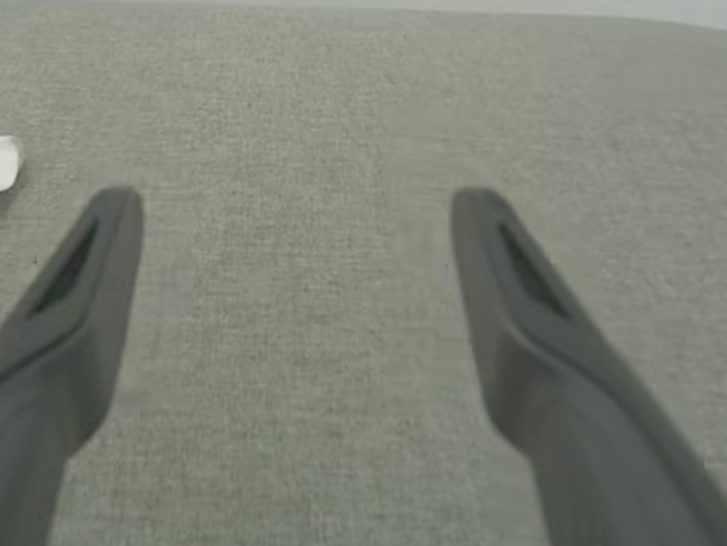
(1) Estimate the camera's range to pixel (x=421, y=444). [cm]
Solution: Around 20.0 centimeters.
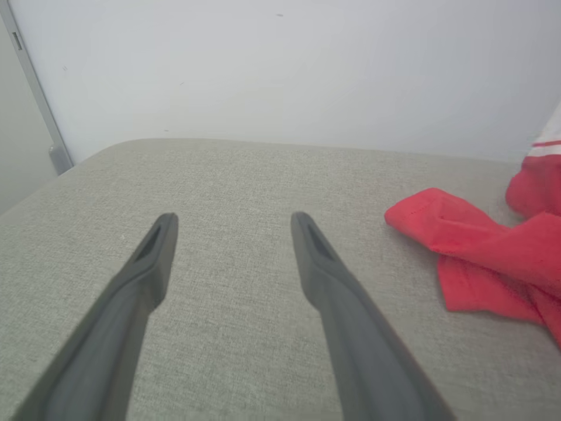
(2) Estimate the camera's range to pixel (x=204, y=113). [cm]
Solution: Around 62.9 centimeters.
